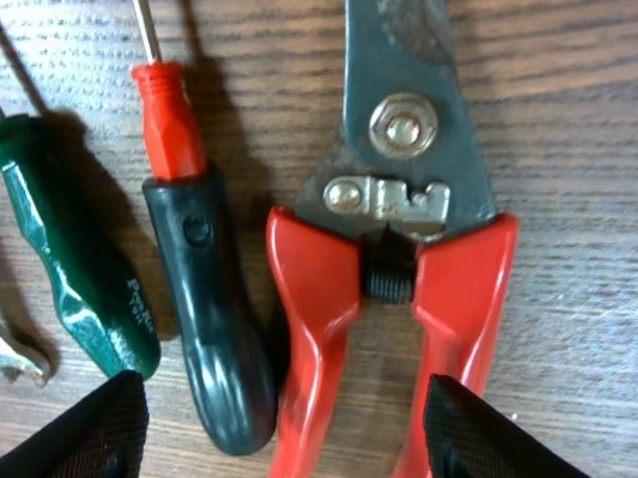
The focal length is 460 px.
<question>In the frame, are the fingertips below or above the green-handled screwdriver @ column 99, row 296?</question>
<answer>Below</answer>
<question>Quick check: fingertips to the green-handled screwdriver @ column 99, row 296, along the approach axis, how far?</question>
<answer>Roughly 2.1 centimetres</answer>
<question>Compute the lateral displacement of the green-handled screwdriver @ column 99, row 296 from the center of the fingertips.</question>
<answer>Left: 4.5 centimetres</answer>
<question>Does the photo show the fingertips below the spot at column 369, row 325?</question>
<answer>Yes</answer>
